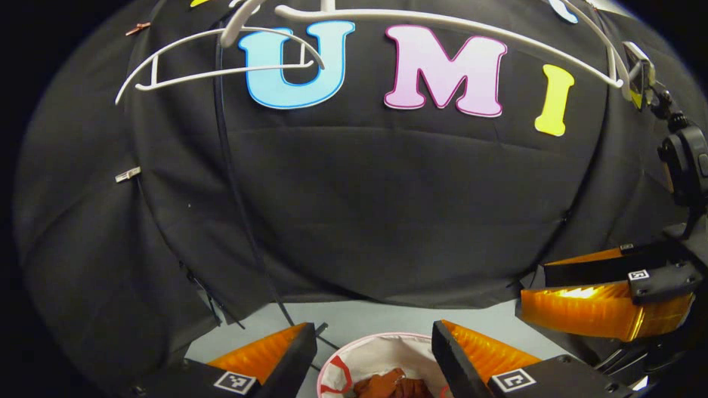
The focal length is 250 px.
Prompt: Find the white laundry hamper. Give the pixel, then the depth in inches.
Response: (350, 362), 18.4 in

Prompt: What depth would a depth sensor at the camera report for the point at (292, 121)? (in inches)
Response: That's 24.6 in.

